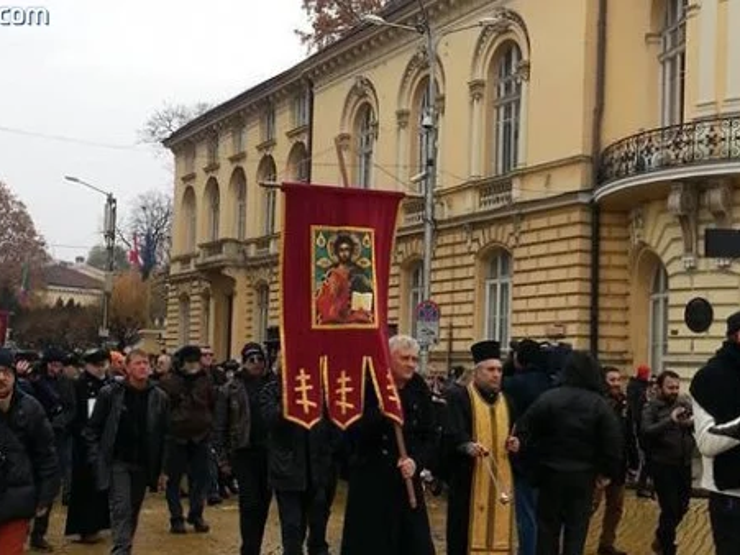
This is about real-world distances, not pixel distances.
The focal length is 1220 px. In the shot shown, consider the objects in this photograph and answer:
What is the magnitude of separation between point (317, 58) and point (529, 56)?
40.3 ft

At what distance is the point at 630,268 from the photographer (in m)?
26.0

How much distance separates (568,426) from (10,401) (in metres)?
3.98

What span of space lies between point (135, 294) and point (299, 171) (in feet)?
116

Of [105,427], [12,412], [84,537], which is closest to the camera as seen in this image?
[12,412]

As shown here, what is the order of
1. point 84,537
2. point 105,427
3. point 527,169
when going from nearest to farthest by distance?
point 105,427 → point 84,537 → point 527,169

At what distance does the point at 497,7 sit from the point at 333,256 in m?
22.1

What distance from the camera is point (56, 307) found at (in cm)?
7092

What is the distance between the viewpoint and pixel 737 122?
2228cm

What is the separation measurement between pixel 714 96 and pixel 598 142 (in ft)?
12.6

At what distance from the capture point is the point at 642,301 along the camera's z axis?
26005 millimetres

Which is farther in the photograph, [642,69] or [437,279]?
[437,279]

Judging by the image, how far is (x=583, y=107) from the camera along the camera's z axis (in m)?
26.2

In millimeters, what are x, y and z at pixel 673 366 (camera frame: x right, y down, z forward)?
(5723, 1686, 23129)

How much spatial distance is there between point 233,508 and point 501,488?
23.0 feet

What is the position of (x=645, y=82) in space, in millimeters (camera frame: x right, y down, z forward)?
(5902, -4163, 26257)

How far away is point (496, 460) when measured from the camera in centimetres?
976

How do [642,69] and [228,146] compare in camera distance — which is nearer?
[642,69]

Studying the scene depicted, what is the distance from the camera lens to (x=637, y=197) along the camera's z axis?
24.9 meters

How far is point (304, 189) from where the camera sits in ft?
28.1

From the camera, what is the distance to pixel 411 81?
3408 cm

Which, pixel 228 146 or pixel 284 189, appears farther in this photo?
pixel 228 146

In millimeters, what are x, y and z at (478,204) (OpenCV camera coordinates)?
(2701, -1822, 30548)
